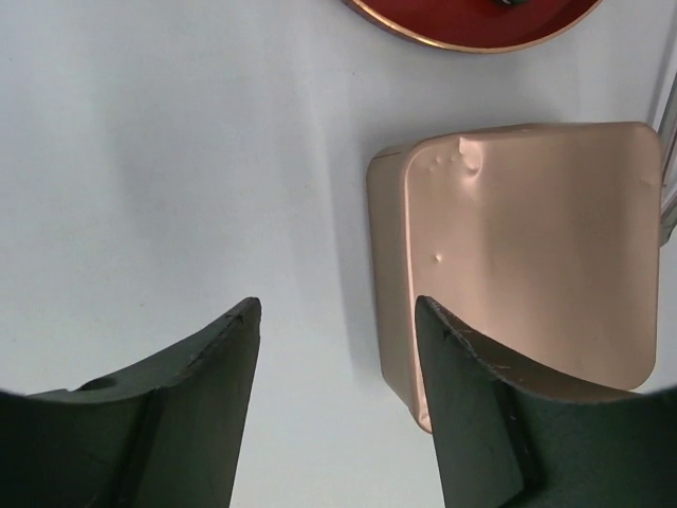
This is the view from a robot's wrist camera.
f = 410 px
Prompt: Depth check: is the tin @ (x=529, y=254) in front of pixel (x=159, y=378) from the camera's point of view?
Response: no

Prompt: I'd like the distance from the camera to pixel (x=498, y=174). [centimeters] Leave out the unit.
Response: 23.9

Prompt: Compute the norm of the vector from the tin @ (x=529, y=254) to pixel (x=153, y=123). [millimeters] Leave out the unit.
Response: 240

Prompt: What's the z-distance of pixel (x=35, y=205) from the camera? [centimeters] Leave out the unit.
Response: 23.3

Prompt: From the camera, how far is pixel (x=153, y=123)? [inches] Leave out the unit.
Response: 9.6

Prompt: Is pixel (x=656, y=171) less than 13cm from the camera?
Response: no

